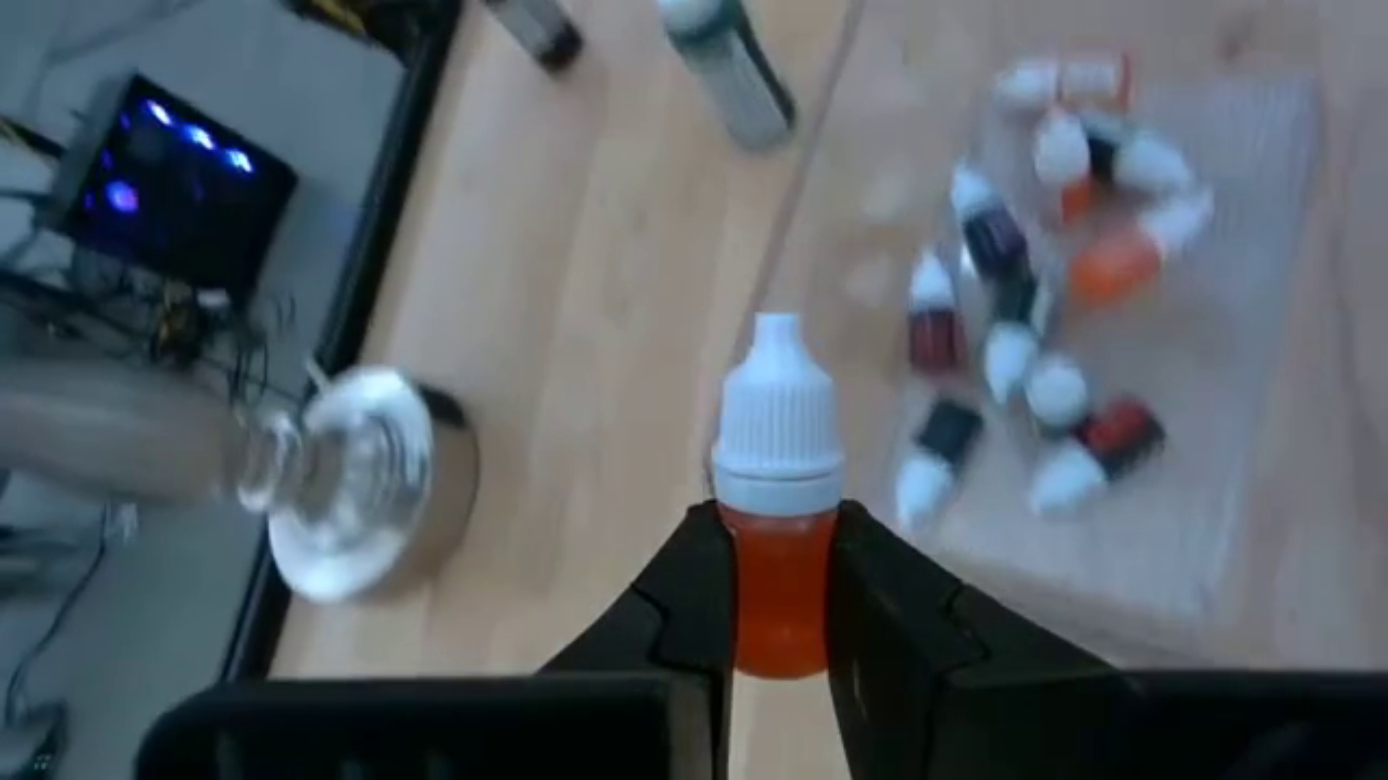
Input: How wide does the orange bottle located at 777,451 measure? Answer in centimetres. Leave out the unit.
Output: 2
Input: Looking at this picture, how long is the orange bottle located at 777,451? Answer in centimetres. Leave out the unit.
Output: 5
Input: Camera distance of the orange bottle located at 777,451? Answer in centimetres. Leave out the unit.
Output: 10
